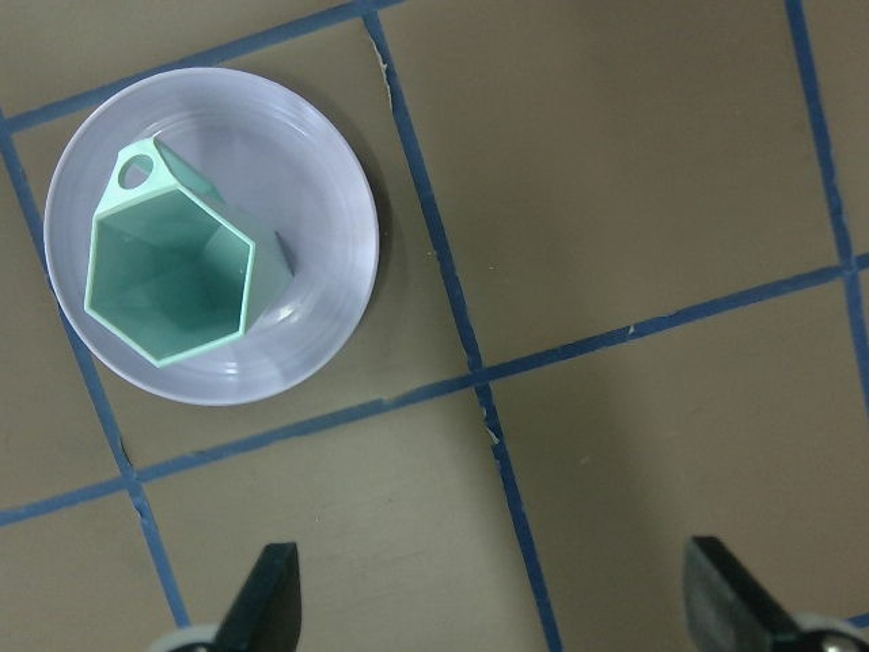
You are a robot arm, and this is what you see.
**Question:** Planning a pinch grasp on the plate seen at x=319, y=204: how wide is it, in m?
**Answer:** 0.201 m

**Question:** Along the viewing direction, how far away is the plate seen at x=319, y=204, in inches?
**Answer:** 15.5 in

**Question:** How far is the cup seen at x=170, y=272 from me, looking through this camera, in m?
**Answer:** 0.369 m

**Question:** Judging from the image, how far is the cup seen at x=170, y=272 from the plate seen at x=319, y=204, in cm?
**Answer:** 9.7 cm

